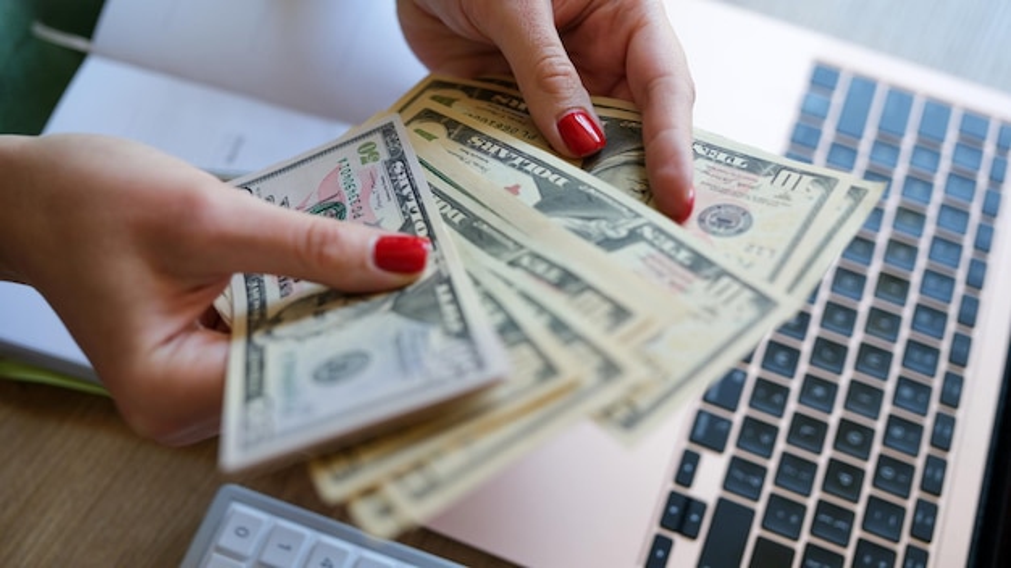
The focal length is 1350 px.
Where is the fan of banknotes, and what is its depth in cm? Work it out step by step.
Pixel: (512, 294)
Edge pixels: (226, 386), (880, 187)
Apparent size = sqrt((880 - 226)^2 + (386 - 187)^2) = 684 px
True size ≈ 22.0 cm
Depth = focal length * true size / apparent size = 1350 * 22.0 / 684 = 43.4 cm
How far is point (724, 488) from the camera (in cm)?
52.0
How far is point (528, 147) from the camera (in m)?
0.497
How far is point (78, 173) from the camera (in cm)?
44.5
